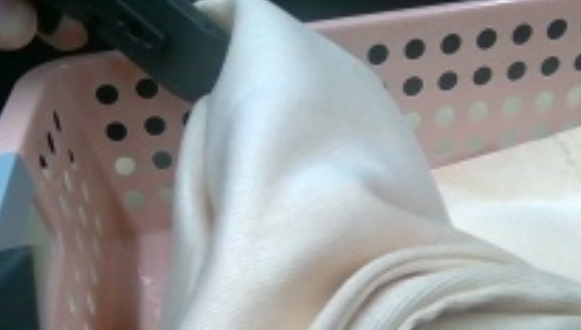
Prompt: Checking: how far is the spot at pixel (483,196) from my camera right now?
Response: 273 millimeters

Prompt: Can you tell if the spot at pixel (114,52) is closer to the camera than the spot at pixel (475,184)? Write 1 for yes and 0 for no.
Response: 1

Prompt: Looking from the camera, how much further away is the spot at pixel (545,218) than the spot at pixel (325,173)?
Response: 125 millimeters

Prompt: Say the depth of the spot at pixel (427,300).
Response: 115 millimeters

